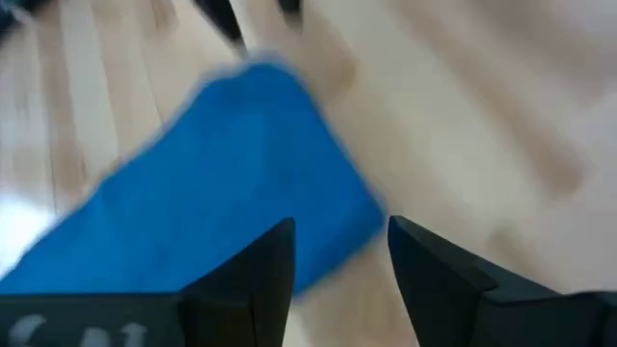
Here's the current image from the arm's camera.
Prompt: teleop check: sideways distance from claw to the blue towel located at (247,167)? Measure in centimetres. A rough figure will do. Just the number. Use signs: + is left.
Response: 5

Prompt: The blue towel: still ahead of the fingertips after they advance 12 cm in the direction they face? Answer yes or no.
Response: No

